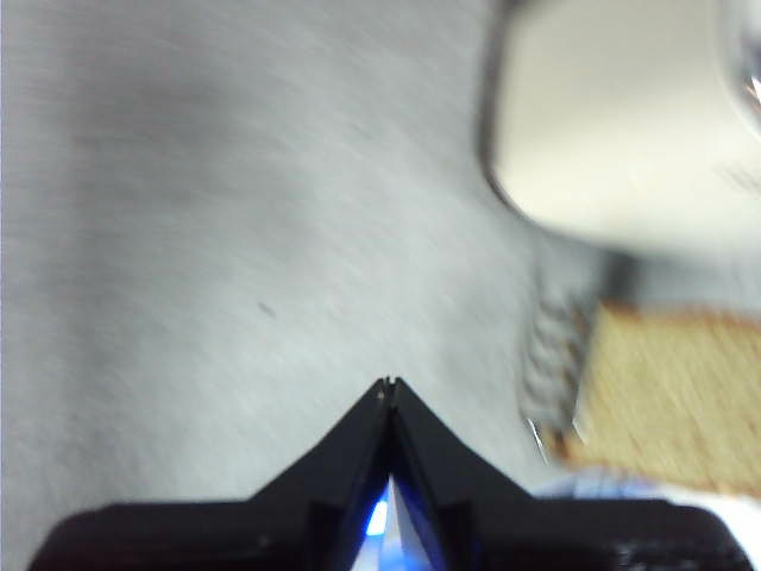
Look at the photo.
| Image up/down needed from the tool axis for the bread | Down. |
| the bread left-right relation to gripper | Right. |
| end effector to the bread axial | 15.5 centimetres. |
